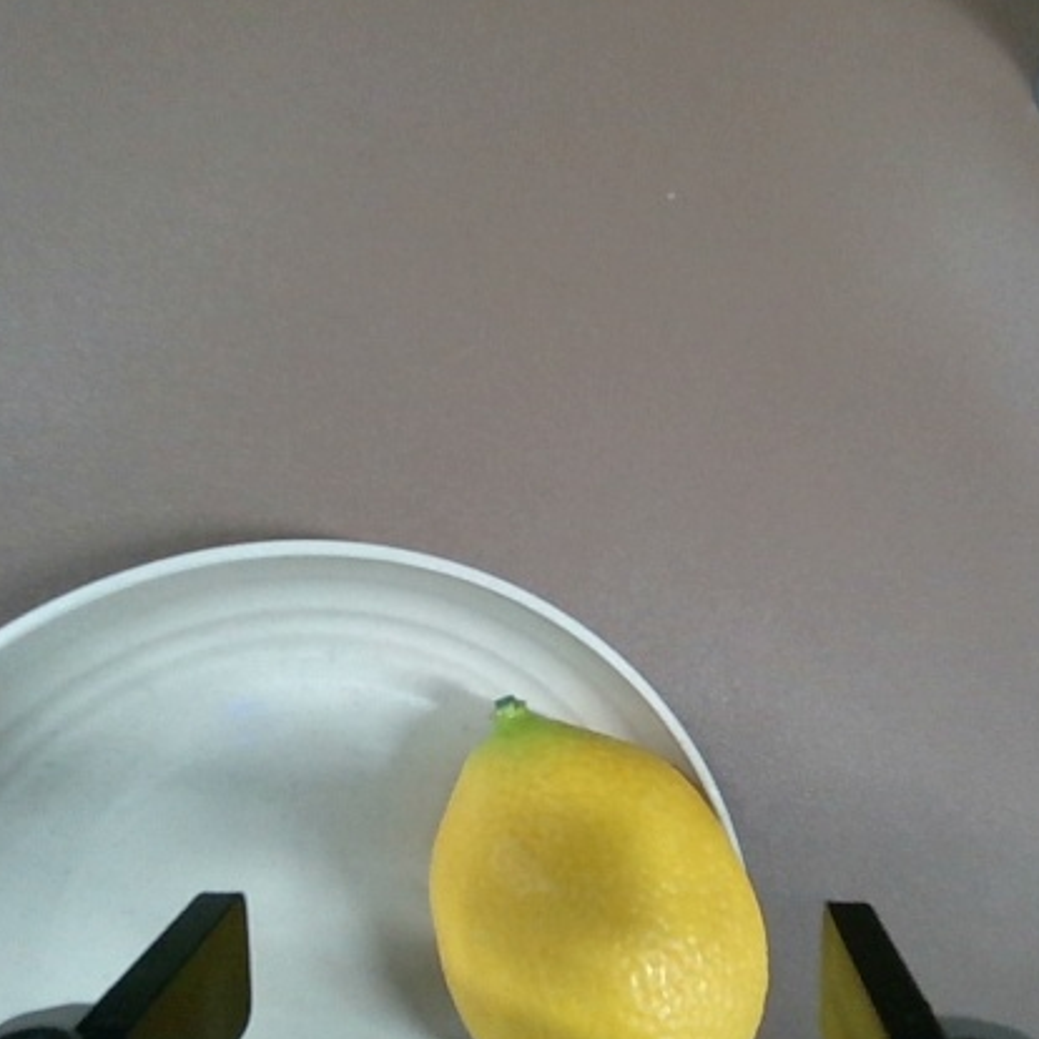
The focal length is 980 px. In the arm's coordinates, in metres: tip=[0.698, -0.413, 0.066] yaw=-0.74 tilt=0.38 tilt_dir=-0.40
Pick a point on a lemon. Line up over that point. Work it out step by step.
Lemon: pixel (598, 919)
Spot straight below the gripper: (515, 925)
Error right in the image ~ 0.014 m
Error up in the image ~ 0.002 m
Image right, in the arm's axes = (cos(yaw), sin(yaw)) = (cos(-0.74), sin(-0.74)) = (0.738, -0.674)
Image up, in the arm's axes = (-sin(yaw), cos(yaw)) = (0.674, 0.738)
Move = error right * image right + error up * image up = 0.014 * (0.738, -0.674) + 0.002 * (0.674, 0.738) = (0.012, -0.008) m
Target = tip + move = (0.698, -0.413) + (0.012, -0.008) = (0.710, -0.421) m
Length of the move = sqrt(0.012**2 + (-0.008)**2) = 0.014 m
Already lined up (within 0.02 m)? 0.014 < 0.02, so yes
